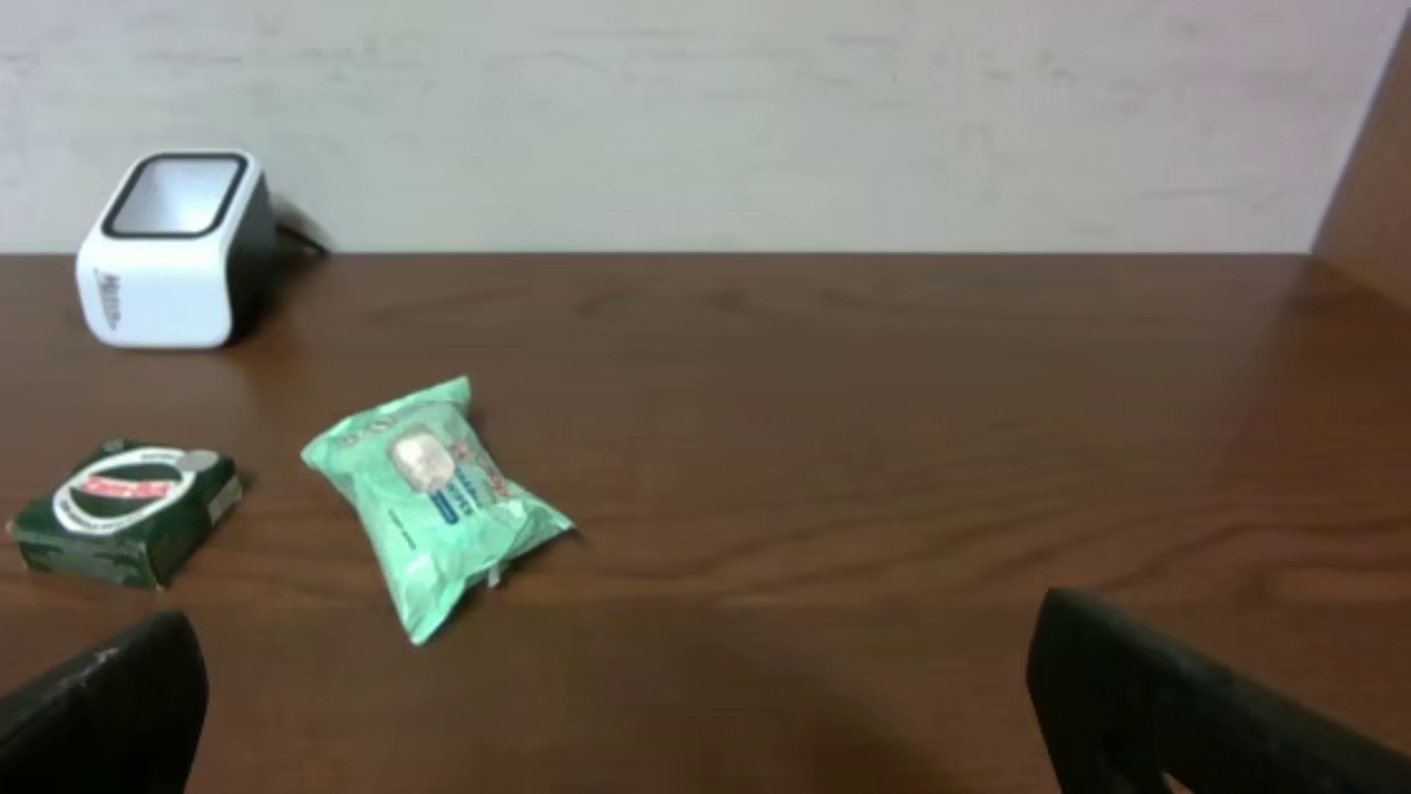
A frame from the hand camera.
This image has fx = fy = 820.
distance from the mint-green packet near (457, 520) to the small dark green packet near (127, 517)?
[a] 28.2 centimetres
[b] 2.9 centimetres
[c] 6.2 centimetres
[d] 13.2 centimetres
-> d
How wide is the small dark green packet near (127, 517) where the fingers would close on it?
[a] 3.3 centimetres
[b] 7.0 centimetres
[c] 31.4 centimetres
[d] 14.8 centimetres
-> b
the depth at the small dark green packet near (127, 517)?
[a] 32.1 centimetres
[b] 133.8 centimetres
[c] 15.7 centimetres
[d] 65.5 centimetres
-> a
